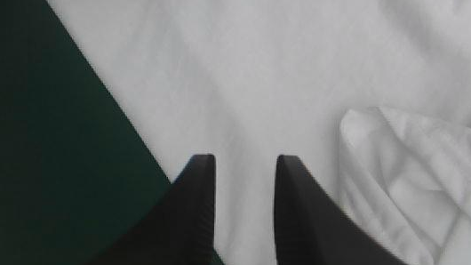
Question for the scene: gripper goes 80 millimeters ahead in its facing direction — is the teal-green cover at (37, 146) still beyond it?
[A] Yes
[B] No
A

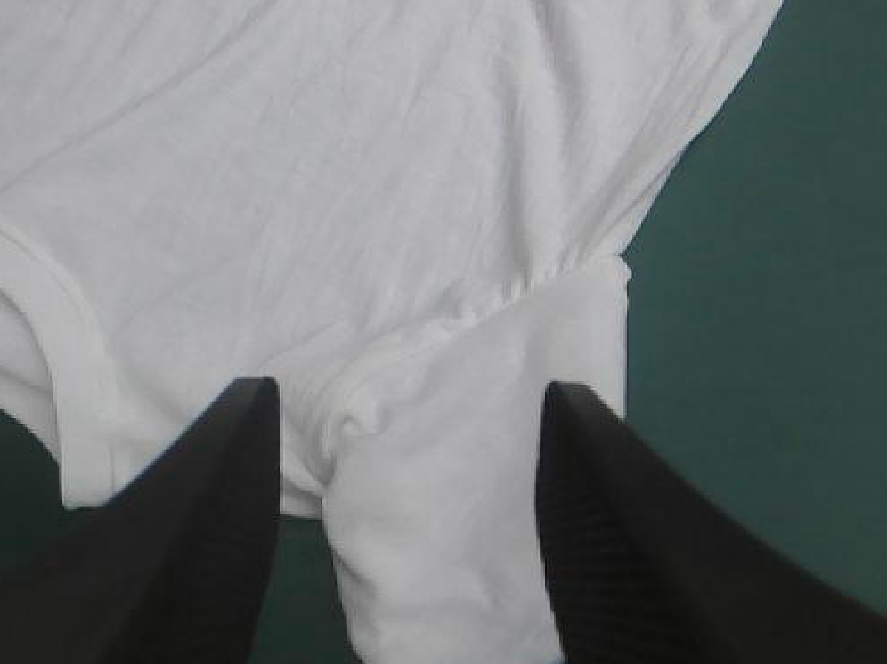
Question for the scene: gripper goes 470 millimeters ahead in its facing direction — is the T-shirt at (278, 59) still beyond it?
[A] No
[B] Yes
A

